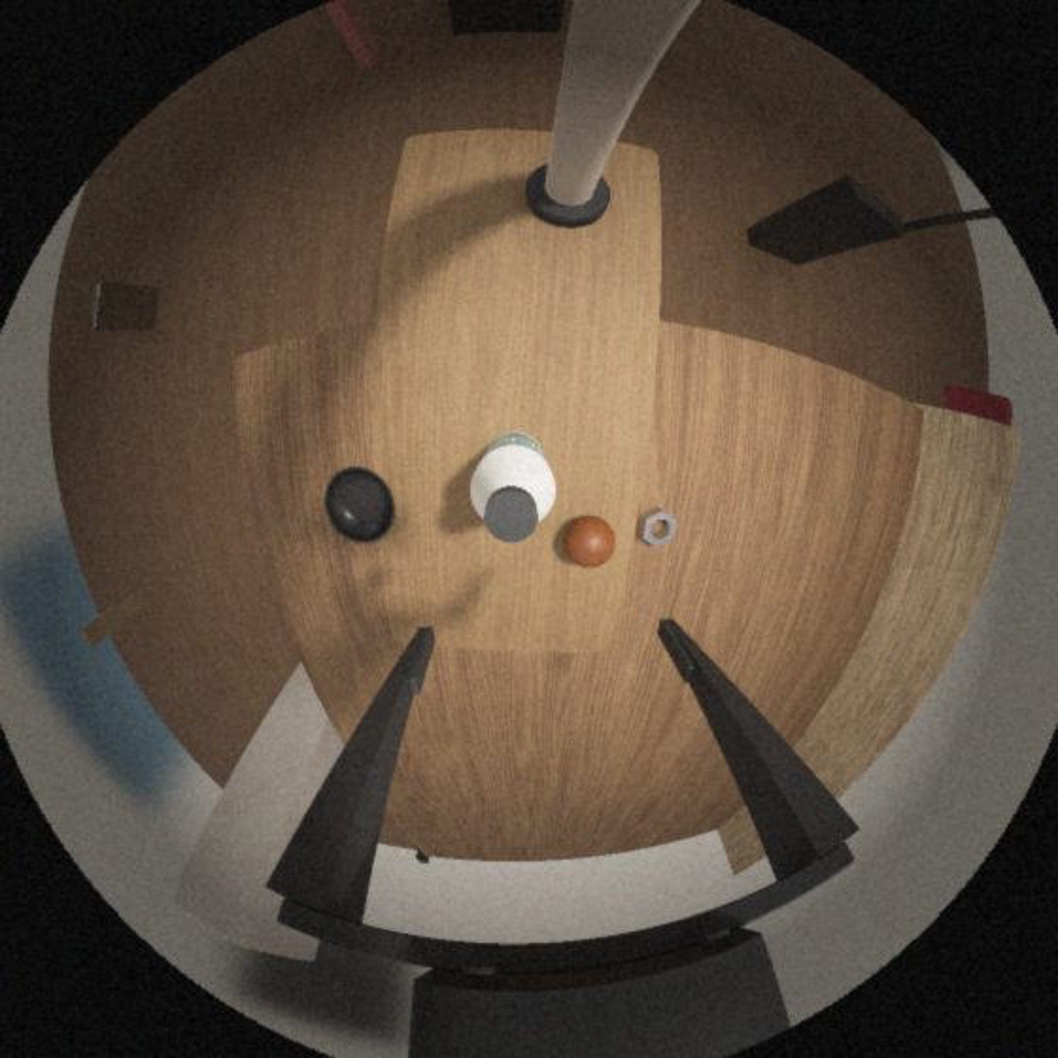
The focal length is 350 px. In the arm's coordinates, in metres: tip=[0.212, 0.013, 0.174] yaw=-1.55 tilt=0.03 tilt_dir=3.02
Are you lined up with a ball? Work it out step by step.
Ball: pixel (588, 541)
Spot straight below the gripper: (534, 518)
Gap right in the image ≈ 0.058 m
Gap up in the image ≈ -0.060 m
Image right, in the arm's axes = (cos(yaw), sin(yaw)) = (cos(-1.55), sin(-1.55)) = (0.021, -1.000)
Image up, in the arm's axes = (-sin(yaw), cos(yaw)) = (1.000, 0.021)
Move = gap right × image right + gap up × image up = 0.058 × (0.021, -1.000) + (-0.060) × (1.000, 0.021) = (-0.059, -0.059) m
New position = tip + move = (0.212, 0.013) + (-0.059, -0.059) = (0.153, -0.046) m
Distance to move = √((-0.059)² + (-0.059)²) = 0.083 m
Lined up (within 0.02 m)? 0.083 ≥ 0.02, so no
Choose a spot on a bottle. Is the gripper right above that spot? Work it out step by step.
Bottle: pixel (512, 503)
Spot straight below the gripper: (534, 518)
Gap right in the image ≈ -0.014 m
Gap up in the image ≈ 0.020 m
Image right, in the arm's axes = (cos(yaw), sin(yaw)) = (cos(-1.55), sin(-1.55)) = (0.021, -1.000)
Image up, in the arm's axes = (-sin(yaw), cos(yaw)) = (1.000, 0.021)
Move = gap right × image right + gap up × image up = -0.014 × (0.021, -1.000) + 0.020 × (1.000, 0.021) = (0.020, 0.014) m
New position = tip + move = (0.212, 0.013) + (0.020, 0.014) = (0.232, 0.027) m
Distance to move = √(0.020² + 0.014²) = 0.024 m
Lined up (within 0.02 m)? 0.024 ≥ 0.02, so no
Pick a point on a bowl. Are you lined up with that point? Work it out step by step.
Bowl: pixel (359, 505)
Spot straight below the gripper: (534, 518)
Gap right in the image ≈ -0.197 m
Gap up in the image ≈ -0.033 m, after correcting for the viewing angle (in raw pixels, the point is above the landing spot)
Image right, in the arm's axes = (cos(yaw), sin(yaw)) = (cos(-1.55), sin(-1.55)) = (0.021, -1.000)
Image up, in the arm's axes = (-sin(yaw), cos(yaw)) = (1.000, 0.021)
Move = gap right × image right + gap up × image up = -0.197 × (0.021, -1.000) + (-0.033) × (1.000, 0.021) = (-0.037, 0.196) m
New position = tip + move = (0.212, 0.013) + (-0.037, 0.196) = (0.175, 0.209) m
Distance to move = √((-0.037)² + 0.196²) = 0.199 m
Lined up (within 0.02 m)? 0.199 ≥ 0.02, so no
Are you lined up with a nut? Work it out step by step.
Nut: pixel (662, 531)
Spot straight below the gripper: (534, 518)
Gap right in the image ≈ 0.159 m
Gap up in the image ≈ -0.070 m
Image right, in the arm's axes = (cos(yaw), sin(yaw)) = (cos(-1.55), sin(-1.55)) = (0.021, -1.000)
Image up, in the arm's axes = (-sin(yaw), cos(yaw)) = (1.000, 0.021)
Move = gap right × image right + gap up × image up = 0.159 × (0.021, -1.000) + (-0.070) × (1.000, 0.021) = (-0.067, -0.160) m
New position = tip + move = (0.212, 0.013) + (-0.067, -0.160) = (0.145, -0.147) m
Distance to move = √((-0.067)² + (-0.160)²) = 0.173 m
Lined up (within 0.02 m)? 0.173 ≥ 0.02, so no
